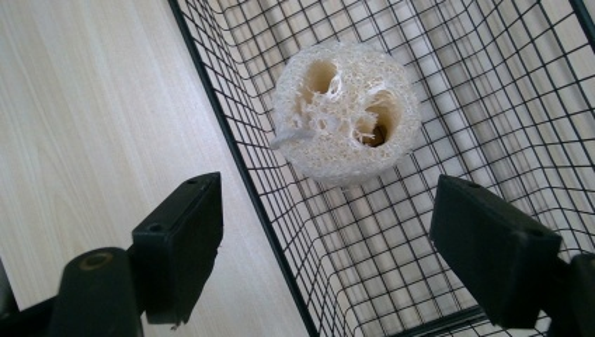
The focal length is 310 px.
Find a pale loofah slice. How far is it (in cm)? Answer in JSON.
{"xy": [345, 114], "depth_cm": 12.2}
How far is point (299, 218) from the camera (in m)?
0.21
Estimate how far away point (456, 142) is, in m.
0.19
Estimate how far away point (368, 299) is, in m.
0.20
